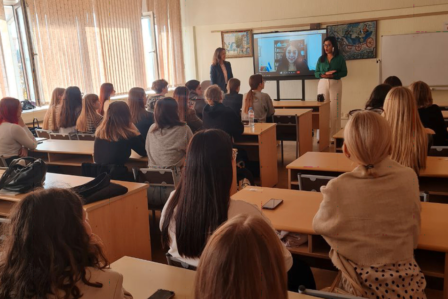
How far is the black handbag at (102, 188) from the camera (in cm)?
251.0
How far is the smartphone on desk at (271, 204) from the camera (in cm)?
218.0
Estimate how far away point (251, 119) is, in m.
4.883
